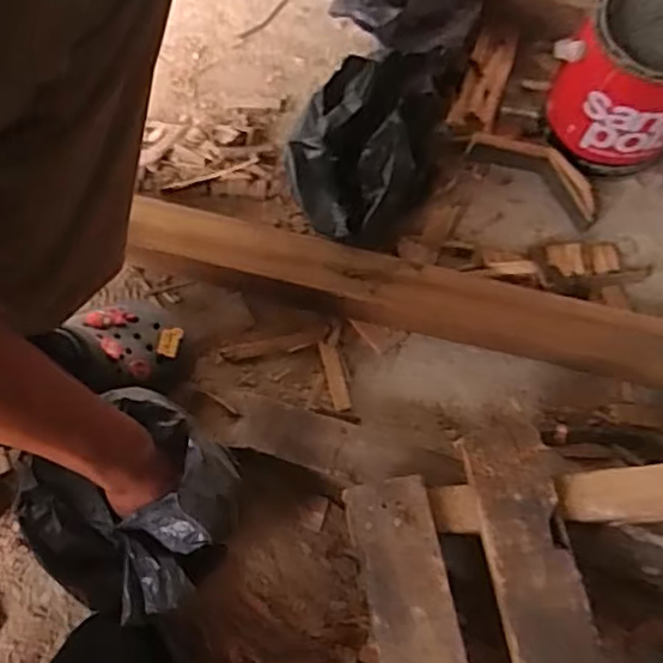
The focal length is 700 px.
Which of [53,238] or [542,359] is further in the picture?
[542,359]

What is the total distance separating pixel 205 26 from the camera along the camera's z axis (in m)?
0.936

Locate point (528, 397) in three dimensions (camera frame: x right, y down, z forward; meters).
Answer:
(0.197, 0.073, 0.770)

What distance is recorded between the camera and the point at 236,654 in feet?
1.955

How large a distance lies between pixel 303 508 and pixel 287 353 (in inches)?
6.52

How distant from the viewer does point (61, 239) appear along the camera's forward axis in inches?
17.37

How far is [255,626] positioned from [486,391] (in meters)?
0.338

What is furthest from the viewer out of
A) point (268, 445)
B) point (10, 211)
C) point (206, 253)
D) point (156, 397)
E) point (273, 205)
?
point (273, 205)

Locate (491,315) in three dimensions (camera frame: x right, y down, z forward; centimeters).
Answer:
(15.2, -1.1, 74.5)

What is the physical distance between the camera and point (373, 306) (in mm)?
742

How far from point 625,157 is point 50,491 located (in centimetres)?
69.7

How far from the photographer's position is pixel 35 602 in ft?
1.951

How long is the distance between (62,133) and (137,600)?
0.347 meters

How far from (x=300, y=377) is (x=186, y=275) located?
16.7 cm

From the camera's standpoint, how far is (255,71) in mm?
912

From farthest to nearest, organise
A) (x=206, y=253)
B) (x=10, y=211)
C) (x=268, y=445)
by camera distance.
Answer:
(x=206, y=253) > (x=268, y=445) > (x=10, y=211)

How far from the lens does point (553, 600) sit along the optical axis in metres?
0.532

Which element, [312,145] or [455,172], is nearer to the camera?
[312,145]

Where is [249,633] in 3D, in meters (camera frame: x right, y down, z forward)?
(-0.074, 0.275, 0.608)

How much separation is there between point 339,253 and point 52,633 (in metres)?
0.472

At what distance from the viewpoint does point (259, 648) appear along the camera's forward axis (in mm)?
602

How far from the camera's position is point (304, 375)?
0.740m

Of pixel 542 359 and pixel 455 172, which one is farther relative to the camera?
pixel 455 172
